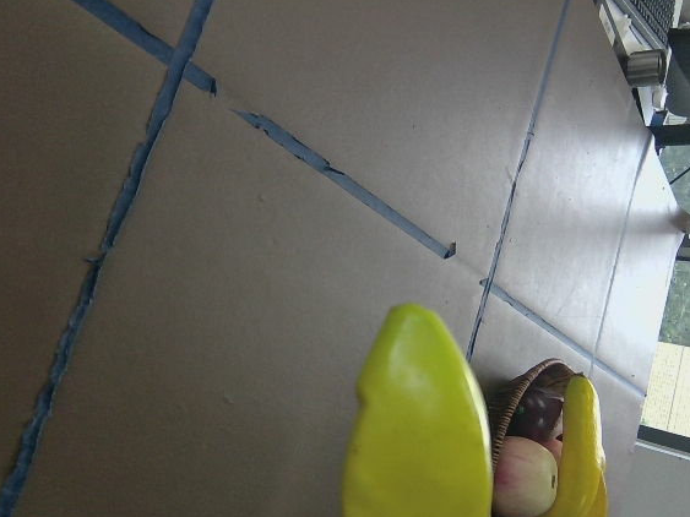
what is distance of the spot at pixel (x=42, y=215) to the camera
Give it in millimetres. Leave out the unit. 263
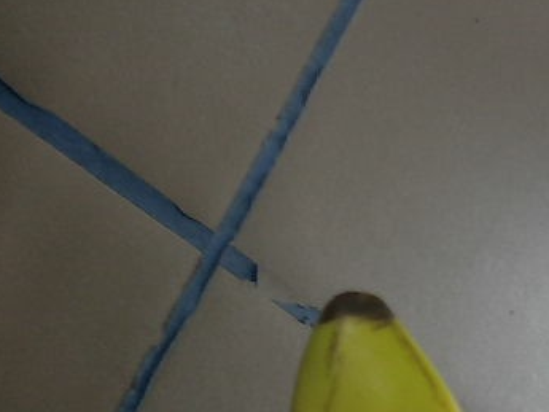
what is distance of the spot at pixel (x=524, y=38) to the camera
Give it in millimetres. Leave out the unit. 427
